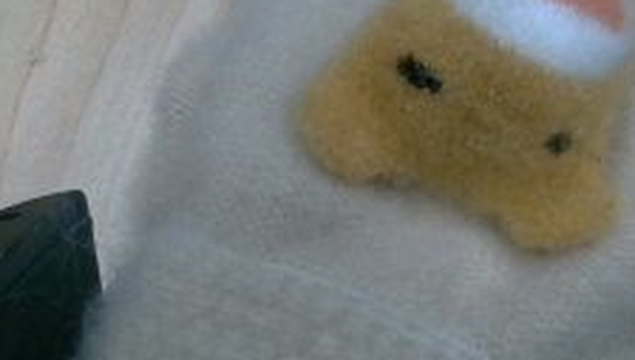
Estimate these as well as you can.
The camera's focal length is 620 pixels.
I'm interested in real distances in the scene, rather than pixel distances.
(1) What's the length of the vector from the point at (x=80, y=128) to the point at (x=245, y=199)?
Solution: About 2.5 inches
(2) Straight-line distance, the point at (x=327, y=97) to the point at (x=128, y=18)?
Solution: About 3.1 inches
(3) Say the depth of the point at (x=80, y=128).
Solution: About 5.0 inches
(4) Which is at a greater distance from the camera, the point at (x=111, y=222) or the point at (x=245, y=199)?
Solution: The point at (x=111, y=222)
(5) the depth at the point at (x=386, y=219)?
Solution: About 2.9 inches
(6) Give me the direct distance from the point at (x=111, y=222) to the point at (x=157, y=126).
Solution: About 0.9 inches
